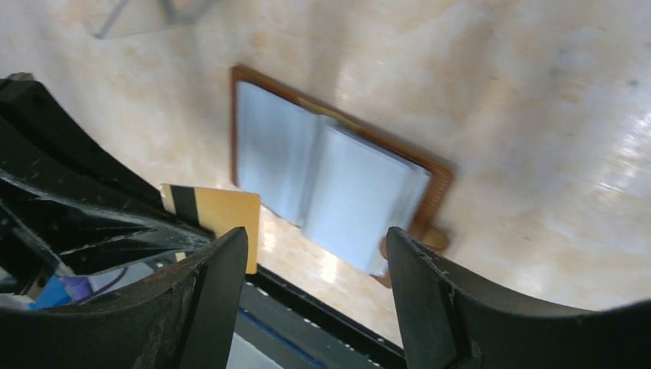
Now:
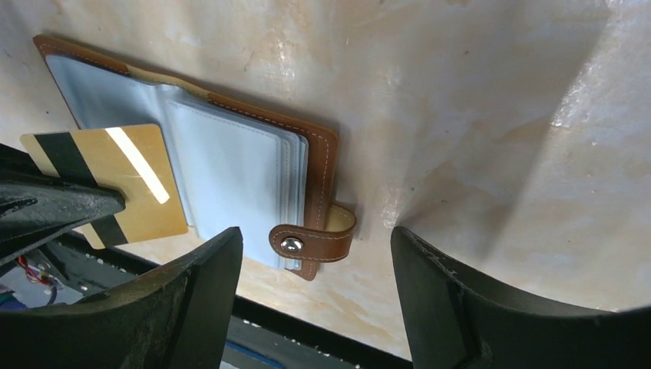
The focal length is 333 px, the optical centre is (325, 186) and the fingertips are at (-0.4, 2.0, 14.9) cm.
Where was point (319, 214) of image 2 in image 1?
[418, 233]
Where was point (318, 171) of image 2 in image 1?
[428, 199]
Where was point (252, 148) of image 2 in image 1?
[384, 173]
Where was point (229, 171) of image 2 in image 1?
[358, 187]
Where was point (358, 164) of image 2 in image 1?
[464, 198]
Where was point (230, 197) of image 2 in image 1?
[349, 207]
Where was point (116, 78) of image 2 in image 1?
[286, 104]
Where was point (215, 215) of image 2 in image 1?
[329, 220]
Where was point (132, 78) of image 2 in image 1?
[299, 106]
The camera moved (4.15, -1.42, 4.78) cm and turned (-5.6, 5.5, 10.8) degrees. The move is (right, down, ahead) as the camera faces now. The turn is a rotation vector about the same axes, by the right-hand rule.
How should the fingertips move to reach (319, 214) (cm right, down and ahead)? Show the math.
Same point in image 1: (418, 233)
Lens distortion: small
Without the rotation = (418, 233) rotated by (5.6, -5.5, -10.8) degrees = (388, 185)
Shift in x = 388 − 319 = 69 px
Pixels from centre = 388 − 325 = 63 px
Depth = (focal length × move right − pixels from centre × move ahead) / shift = (333 × 4.15 − 63 × 4.78) / 69 = (1381.95 − 301.14) / 69 = 1080.81 / 69 = 15.7 cm
Right of the camera = (x − centre x) × depth / focal length = (319 − 325) × 15.7 / 333 = -0.3 cm
Down from the camera = (y − centre y) × depth / focal length = (214 − 186) × 15.7 / 333 = 1.3 cm
From the fingertips = (right, down, depth) − fingertips = (-0.3, 1.3, 15.7) − (-0.4, 2.0, 14.9) = (0.1, -0.7, 0.8) cm
Between the fingers? maybe
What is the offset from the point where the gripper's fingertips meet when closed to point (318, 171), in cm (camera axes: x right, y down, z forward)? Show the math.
Same point in image 1: (428, 199)
Lens distortion: small
Without the rotation = (428, 199) rotated by (5.6, -5.5, -10.8) degrees = (392, 150)
Shift in x = 392 − 318 = 74 px
Pixels from centre = 392 − 325 = 67 px
Depth = (focal length × move right − pixels from centre × move ahead) / shift = (333 × 4.15 − 67 × 4.78) / 74 = (1381.95 − 320.26) / 74 = 1061.69 / 74 = 14.3 cm
Right of the camera = (x − centre x) × depth / focal length = (318 − 325) × 14.3 / 333 = -0.3 cm
Down from the camera = (y − centre y) × depth / focal length = (171 − 186) × 14.3 / 333 = -0.6 cm
From the fingertips = (right, down, depth) − fingertips = (-0.3, -0.6, 14.3) − (-0.4, 2.0, 14.9) = (0.1, -2.6, -0.6) cm
Between the fingers? no
